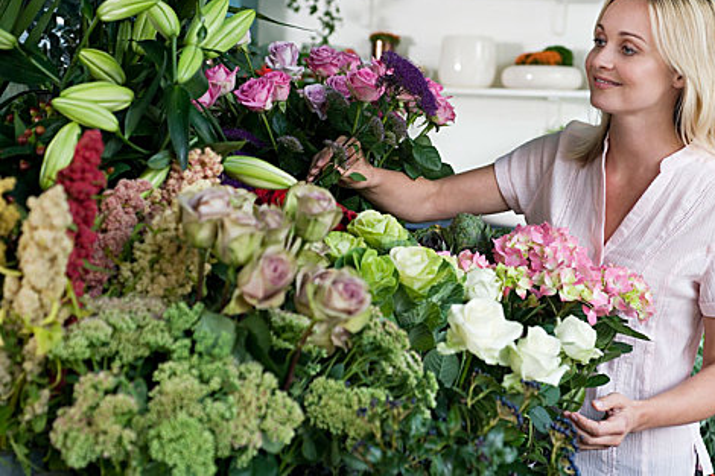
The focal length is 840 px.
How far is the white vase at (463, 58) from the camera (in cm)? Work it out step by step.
Edge pixels: (438, 62), (497, 62)
Real span ≈ 25.0 cm
Span in pixels = 497 − 438 = 59 px
Depth = focal length × real span / span in pixels = 840 × 25.0 / 59 = 355.9 cm
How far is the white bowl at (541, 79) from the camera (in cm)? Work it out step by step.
Edge pixels: (499, 77), (583, 78)
Real span ≈ 35.3 cm
Span in pixels = √((583 − 499)² + (78 − 77)²) = 84 px
Depth = focal length × real span / span in pixels = 840 × 35.3 / 84 = 353.0 cm
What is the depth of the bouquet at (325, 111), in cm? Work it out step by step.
Edge pixels: (194, 103), (456, 116)
Real span ≈ 35.1 cm
Span in pixels = √((456 − 194)² + (116 − 103)²) = 262 px
Depth = focal length × real span / span in pixels = 840 × 35.1 / 262 = 112.5 cm
